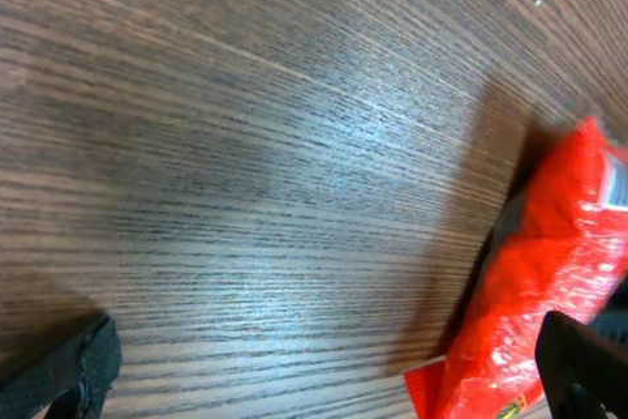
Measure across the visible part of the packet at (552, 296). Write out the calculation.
Physical span ≈ 5.3 cm
Opposite edges: (486, 255), (588, 319)
Apparent span = √((588 − 486)² + (319 − 255)²) = 120 px
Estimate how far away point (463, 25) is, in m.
0.13
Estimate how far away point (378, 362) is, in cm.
17.1
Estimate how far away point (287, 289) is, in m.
0.13
